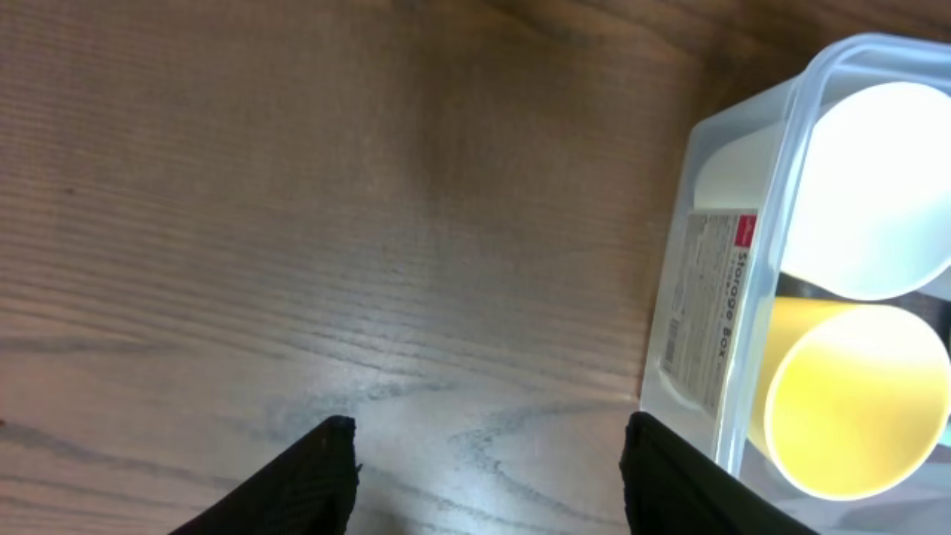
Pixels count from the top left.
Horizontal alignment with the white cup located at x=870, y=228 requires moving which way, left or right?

right

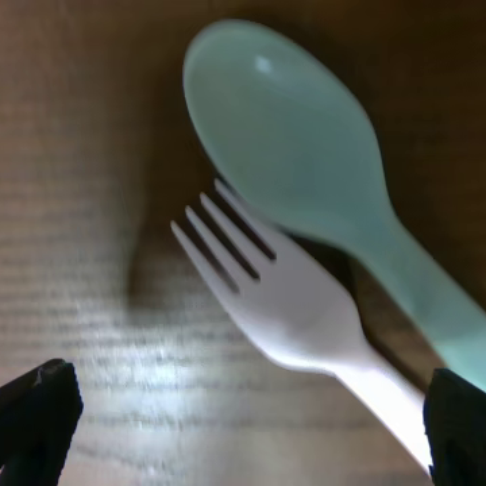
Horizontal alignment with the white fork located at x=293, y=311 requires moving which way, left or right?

right

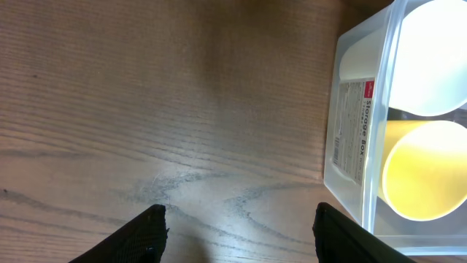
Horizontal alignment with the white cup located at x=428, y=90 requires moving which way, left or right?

right

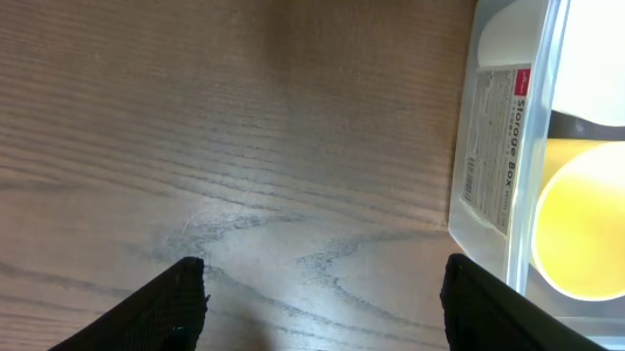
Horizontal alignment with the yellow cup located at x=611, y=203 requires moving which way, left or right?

right

